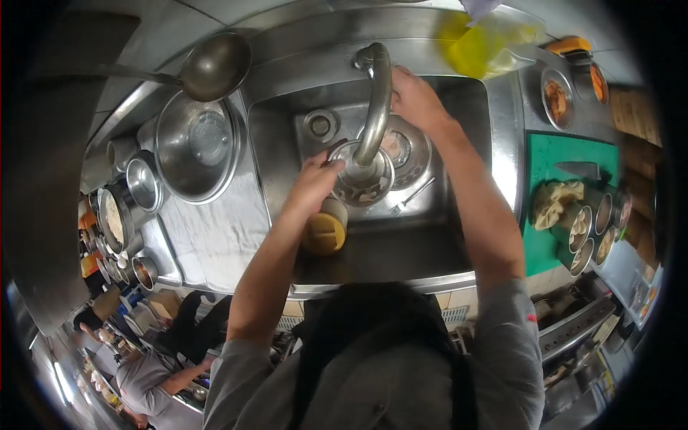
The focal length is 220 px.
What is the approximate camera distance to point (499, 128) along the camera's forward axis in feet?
1.14

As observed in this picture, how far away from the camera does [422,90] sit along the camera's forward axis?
0.962ft

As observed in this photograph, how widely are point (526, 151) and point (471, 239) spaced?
0.30 metres

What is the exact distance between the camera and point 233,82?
27.0cm

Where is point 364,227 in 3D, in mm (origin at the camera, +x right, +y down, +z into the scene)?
(119, 60, 845)

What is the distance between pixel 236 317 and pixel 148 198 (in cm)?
45.8

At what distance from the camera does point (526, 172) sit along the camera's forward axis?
1.144 ft

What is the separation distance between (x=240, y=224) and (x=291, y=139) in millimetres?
325

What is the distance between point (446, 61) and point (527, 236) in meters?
0.44

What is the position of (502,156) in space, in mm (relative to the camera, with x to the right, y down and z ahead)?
(375, -122, 369)

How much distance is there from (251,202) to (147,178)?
0.33 m

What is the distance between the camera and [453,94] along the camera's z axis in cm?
46.3

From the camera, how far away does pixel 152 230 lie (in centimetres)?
60.1

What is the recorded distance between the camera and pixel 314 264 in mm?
695

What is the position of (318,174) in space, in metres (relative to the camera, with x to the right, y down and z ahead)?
(-0.024, -0.060, 0.352)

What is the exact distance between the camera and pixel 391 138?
2.032 ft

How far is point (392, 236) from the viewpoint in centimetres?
84.7

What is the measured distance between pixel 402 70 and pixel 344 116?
0.38 m
